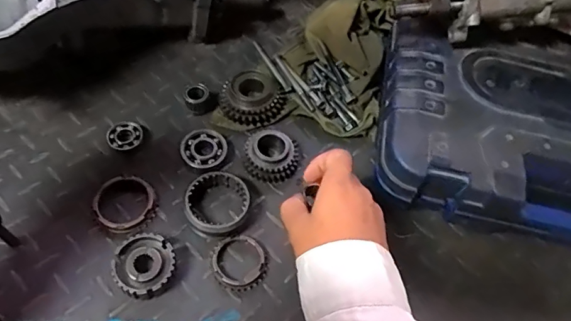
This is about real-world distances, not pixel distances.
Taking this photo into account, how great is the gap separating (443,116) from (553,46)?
0.21 meters

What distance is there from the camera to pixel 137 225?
0.44 meters

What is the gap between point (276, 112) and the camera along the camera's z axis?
0.53m

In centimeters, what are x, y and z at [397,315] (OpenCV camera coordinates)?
(7.6, 10.5, 30.5)

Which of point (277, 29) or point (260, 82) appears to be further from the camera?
point (277, 29)

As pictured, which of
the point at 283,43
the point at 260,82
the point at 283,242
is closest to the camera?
the point at 283,242

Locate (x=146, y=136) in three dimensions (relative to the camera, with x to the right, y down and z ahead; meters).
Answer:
(-0.160, -0.027, 0.500)

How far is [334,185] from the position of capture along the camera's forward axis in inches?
14.33

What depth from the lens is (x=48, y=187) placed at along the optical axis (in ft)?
1.52

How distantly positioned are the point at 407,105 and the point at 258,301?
24.5 cm

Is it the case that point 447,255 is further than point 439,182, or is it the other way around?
point 447,255

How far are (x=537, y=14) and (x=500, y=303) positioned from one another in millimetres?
298

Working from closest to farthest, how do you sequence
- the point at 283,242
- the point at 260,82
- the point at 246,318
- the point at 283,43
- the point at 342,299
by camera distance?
the point at 342,299, the point at 246,318, the point at 283,242, the point at 260,82, the point at 283,43

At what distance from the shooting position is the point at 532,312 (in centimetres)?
43.9

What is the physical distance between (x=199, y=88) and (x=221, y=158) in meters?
0.10

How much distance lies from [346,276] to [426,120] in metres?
0.20

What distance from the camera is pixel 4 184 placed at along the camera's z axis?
46.2 centimetres

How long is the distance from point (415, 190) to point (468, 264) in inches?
4.34

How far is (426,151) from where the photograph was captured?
42.2 cm

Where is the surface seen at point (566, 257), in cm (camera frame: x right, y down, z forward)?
(29.8, 10.3, 48.1)

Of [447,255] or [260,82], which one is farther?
[260,82]

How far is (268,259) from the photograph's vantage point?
44.1 centimetres

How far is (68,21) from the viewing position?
472mm
